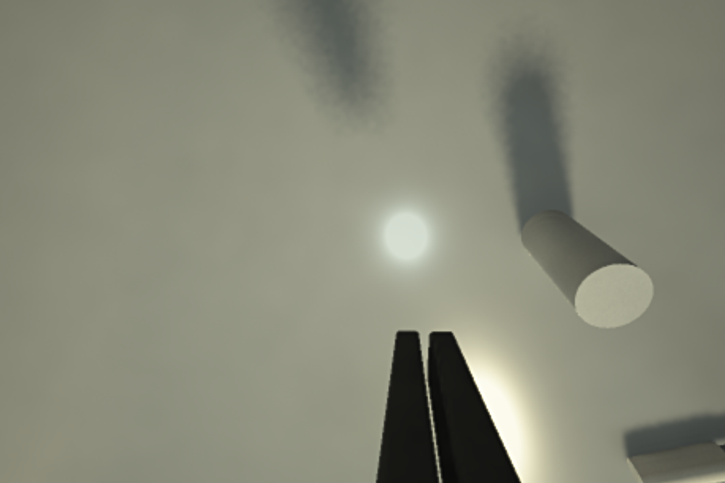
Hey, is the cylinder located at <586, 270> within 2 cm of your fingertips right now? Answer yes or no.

no

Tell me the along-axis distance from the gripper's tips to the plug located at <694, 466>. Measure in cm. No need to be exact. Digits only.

3

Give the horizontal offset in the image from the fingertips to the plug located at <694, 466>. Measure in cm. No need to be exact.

right by 12

